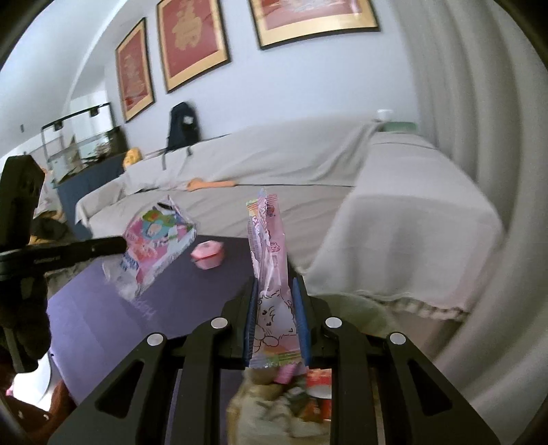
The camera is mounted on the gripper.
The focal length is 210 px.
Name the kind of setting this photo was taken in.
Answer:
A living room
What's the distance from my viewpoint to pixel (386, 233) in meters? No need to be exact.
Answer:
Pixel (386, 233) has a depth from the camera of 0.30m.
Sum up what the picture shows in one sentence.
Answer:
A robot gripper holds a pink wrapper over a bin while a second arm holds another wrapper nearby, in a room with a covered sofa.
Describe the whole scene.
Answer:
A black gripper holds a pink and white wrapper above an open bin that already has some rubbish in it. Beside it is a dark purple-blue surface with a small pink object on it, and another robot arm at the left holds a colourful wrapper. Behind them are a sofa draped in pale covers, a grey curtain and framed pictures on the wall.
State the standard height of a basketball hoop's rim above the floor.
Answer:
10 feet (about 3.05 metres)
What's the z-distance of pixel (185, 192) from the camera in meters? No need to be exact.
Answer:
From the lens, pixel (185, 192) is about 1.23m away.
Say the depth of the pink wrapper located at (269, 260). Give it in meters. No need to be exact.
Answer:
The pink wrapper located at (269, 260) has a depth from the camera of 0.12m.
In this image, is pixel (371, 279) over 0.2m away from the camera? (yes/no)
Answer:
Yes
